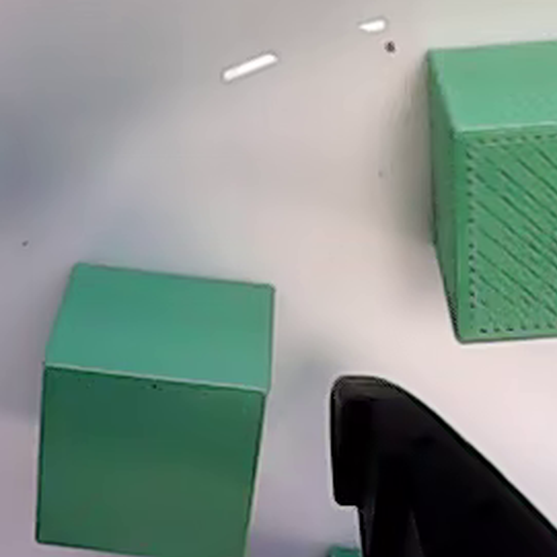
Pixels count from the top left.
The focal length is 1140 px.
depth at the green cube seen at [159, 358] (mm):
102
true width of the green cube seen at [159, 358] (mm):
19
